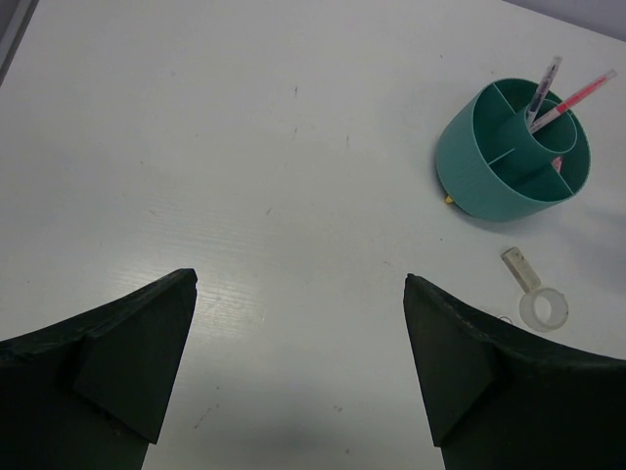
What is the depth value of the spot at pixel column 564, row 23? Approx. 61.4 cm.
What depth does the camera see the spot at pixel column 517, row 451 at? Approx. 7.0 cm.
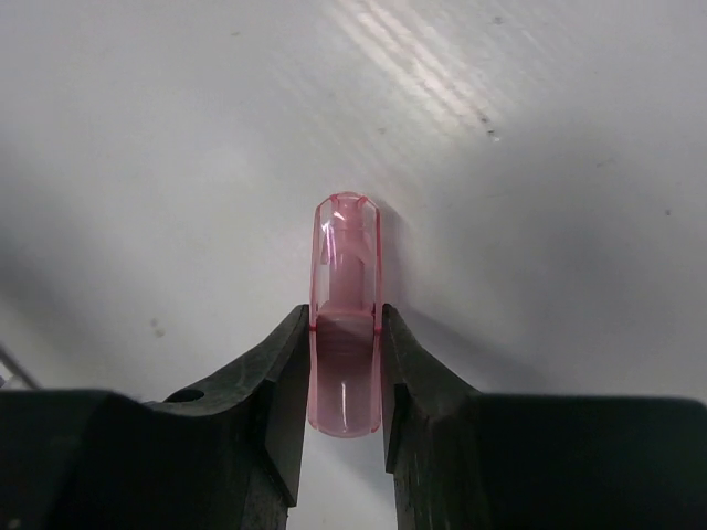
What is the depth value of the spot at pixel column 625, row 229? Approx. 13.5 cm.
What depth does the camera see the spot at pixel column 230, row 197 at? Approx. 16.8 cm.
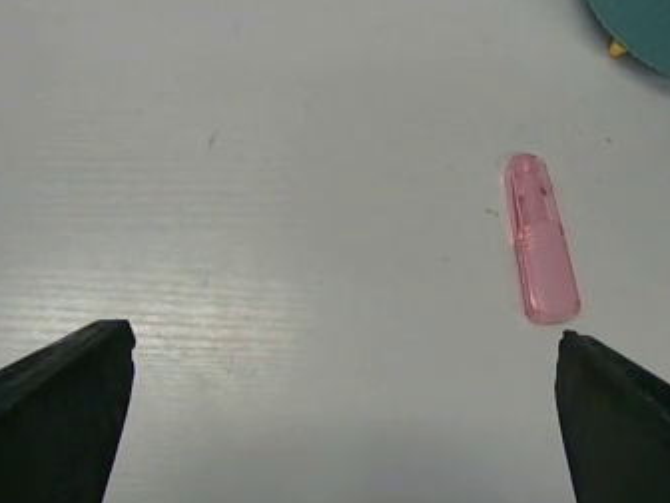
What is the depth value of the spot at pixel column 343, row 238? Approx. 38.2 cm.
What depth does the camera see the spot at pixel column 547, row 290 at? Approx. 37.5 cm.
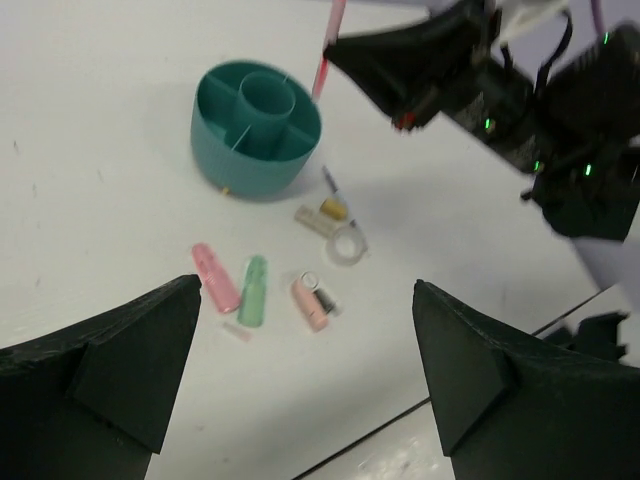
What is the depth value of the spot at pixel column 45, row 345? Approx. 8.0 cm.
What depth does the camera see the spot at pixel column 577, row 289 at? Approx. 68.3 cm.
